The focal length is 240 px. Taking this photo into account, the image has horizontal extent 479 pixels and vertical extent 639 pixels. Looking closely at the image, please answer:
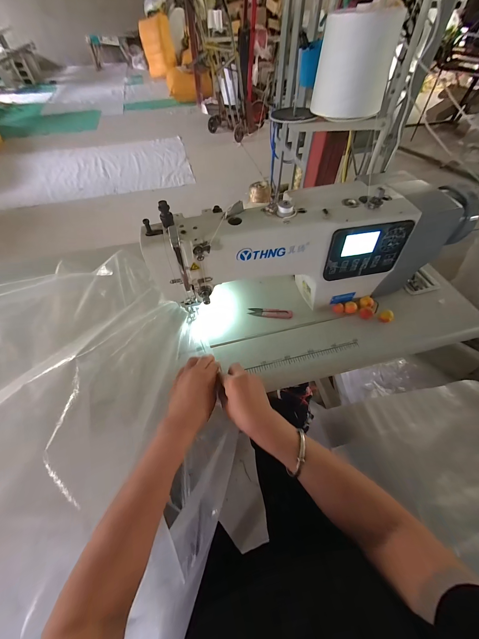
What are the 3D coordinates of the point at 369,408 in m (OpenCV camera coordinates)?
(0.378, 0.260, 0.706)

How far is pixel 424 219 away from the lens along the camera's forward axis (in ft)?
1.560

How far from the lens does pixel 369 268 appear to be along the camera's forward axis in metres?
0.455

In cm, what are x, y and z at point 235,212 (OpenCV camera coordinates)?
(-0.6, -17.7, 39.9)

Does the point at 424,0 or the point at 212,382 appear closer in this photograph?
the point at 212,382

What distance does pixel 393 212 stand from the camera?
15.75 inches

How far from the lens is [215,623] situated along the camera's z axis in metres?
0.297

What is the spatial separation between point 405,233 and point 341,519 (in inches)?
17.65

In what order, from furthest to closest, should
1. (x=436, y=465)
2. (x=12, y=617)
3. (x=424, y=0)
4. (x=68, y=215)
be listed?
1. (x=68, y=215)
2. (x=436, y=465)
3. (x=424, y=0)
4. (x=12, y=617)

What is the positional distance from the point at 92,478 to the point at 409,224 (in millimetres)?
648

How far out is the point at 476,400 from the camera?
731 mm

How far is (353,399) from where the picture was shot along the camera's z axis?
1.014m

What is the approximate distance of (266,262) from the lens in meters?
0.420

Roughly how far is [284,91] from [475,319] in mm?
1738

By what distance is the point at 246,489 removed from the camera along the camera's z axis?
88.8 centimetres

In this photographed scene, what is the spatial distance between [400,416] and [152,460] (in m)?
0.691

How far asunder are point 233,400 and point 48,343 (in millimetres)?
374

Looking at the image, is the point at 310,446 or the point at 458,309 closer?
the point at 310,446

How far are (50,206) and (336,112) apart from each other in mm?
2452

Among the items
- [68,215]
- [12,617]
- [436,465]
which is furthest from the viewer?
[68,215]

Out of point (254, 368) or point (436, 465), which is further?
point (436, 465)

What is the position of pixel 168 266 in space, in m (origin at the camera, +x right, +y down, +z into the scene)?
(-0.116, -0.087, 0.394)

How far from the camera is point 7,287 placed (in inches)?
21.34
